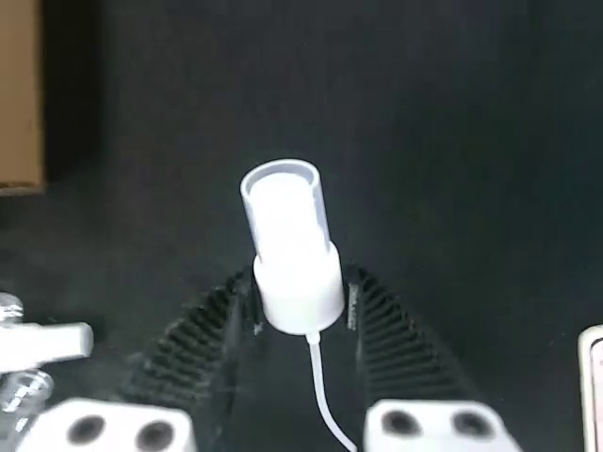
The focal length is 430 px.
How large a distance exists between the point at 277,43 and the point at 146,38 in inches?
2.64

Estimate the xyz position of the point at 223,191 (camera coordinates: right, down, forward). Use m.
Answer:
(-0.039, -0.015, 0.230)

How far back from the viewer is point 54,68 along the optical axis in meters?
0.218

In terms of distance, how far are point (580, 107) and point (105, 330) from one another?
0.292 metres

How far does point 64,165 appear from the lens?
223 mm

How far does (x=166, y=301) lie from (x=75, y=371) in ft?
0.201

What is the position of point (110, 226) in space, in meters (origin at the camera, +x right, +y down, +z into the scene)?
(-0.098, 0.004, 0.228)

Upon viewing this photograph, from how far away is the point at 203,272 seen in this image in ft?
0.767

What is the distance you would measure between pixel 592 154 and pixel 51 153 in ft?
0.974

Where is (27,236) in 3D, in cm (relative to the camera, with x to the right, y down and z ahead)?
(-14.0, 0.9, 22.3)

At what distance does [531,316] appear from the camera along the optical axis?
9.96 inches

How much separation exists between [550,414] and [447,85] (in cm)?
20.8

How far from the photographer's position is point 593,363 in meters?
0.255

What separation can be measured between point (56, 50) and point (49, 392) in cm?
17.9

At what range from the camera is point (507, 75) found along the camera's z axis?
0.238 meters

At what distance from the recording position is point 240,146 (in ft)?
0.752

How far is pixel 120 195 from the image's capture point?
22.7cm

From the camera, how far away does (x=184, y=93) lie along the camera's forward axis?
0.736 ft
